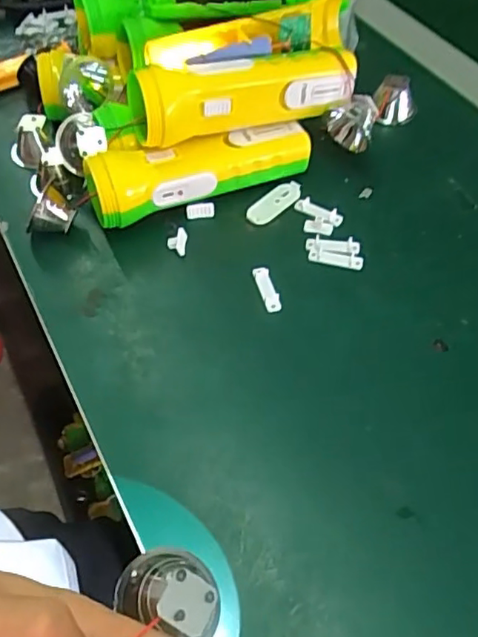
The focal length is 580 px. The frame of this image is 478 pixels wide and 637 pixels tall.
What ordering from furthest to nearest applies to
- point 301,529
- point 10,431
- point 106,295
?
point 10,431, point 106,295, point 301,529

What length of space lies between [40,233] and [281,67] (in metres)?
0.21

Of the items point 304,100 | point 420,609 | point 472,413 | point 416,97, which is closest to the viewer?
point 420,609

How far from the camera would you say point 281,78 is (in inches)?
16.53

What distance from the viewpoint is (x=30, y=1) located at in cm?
62.1

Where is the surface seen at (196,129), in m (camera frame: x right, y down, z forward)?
(-0.030, -0.131, 0.411)

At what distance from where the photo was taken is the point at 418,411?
0.34m

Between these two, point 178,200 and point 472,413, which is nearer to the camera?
point 472,413

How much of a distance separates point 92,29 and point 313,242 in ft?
0.80

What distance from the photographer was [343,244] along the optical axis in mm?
412

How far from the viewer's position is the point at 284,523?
29.9 centimetres

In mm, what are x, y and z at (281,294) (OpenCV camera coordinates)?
(28, -15, 385)

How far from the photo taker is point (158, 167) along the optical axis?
40.5 centimetres

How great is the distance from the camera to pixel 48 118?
48.6cm

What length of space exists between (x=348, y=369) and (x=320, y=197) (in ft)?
0.48

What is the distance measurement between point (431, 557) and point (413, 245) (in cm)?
22.1

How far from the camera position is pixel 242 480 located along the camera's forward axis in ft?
1.03

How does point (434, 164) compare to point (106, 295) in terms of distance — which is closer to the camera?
point (106, 295)

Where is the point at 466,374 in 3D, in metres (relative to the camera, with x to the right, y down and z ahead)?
(0.137, 0.034, 0.350)

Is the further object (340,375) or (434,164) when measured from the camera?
(434,164)

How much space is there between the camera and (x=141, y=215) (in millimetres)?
415

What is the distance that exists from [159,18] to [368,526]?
1.288 feet

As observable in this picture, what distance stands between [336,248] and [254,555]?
0.22 m
